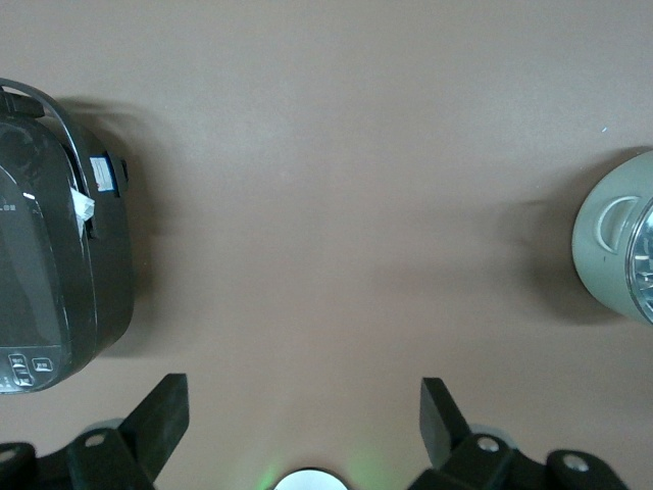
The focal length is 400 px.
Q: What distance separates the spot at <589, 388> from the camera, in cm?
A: Looks like 65.6 centimetres.
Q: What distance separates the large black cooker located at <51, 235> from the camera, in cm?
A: Looks like 45.2 centimetres.
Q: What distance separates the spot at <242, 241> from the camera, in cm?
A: Looks like 62.5 centimetres.
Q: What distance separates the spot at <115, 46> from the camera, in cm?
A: Looks like 56.9 centimetres.
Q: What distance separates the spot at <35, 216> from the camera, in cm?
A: Looks like 44.3 centimetres.
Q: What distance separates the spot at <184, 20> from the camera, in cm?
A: Looks like 55.8 centimetres.
